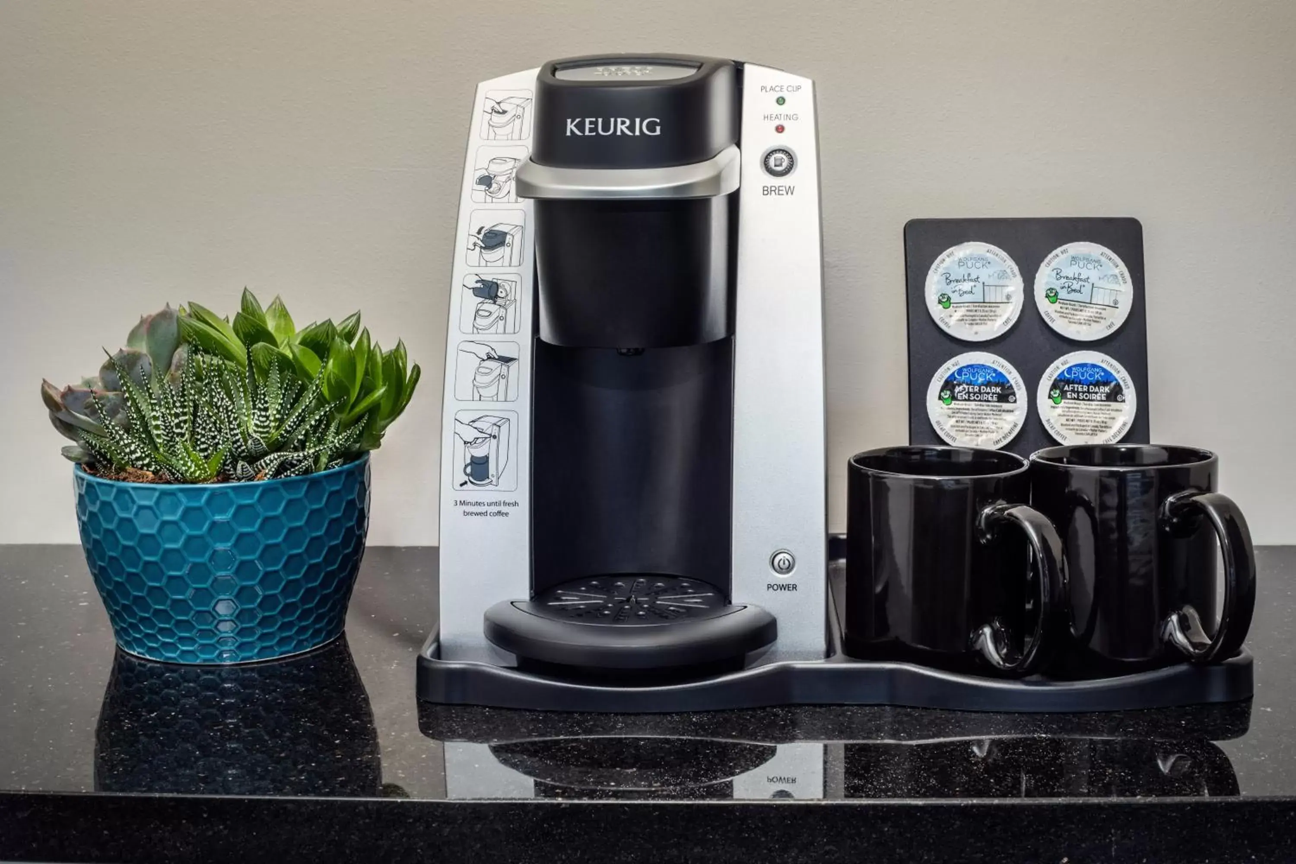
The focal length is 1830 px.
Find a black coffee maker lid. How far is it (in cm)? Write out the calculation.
Position in the image: (635, 112)
Opposite edges: (537, 117), (736, 104)
Apparent span = sqrt((736 - 537)**2 + (117 - 104)**2) = 199 px
Real span ~ 8.5 cm
Depth = focal length * real span / apparent span = 1830 * 8.5 / 199 = 78.2 cm
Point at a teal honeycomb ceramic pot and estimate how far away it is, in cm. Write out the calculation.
Position in the image: (226, 561)
Opposite edges: (91, 569), (363, 553)
Apparent span = sqrt((363 - 91)**2 + (569 - 553)**2) = 272 px
Real span ~ 13.1 cm
Depth = focal length * real span / apparent span = 1830 * 13.1 / 272 = 88.1 cm
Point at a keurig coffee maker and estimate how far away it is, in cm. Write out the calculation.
Position in the image: (703, 436)
Opposite edges: (476, 93), (903, 702)
Apparent span = sqrt((903 - 476)**2 + (702 - 93)**2) = 744 px
Real span ~ 33.8 cm
Depth = focal length * real span / apparent span = 1830 * 33.8 / 744 = 83.1 cm
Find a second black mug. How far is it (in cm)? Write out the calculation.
Position in the image: (1145, 556)
Opposite edges: (1100, 444), (1183, 659)
Apparent span = sqrt((1183 - 1100)**2 + (659 - 444)**2) = 230 px
Real span ~ 10.2 cm
Depth = focal length * real span / apparent span = 1830 * 10.2 / 230 = 81.2 cm
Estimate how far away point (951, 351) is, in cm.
99.8
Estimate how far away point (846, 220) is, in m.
1.07
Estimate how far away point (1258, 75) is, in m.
1.04
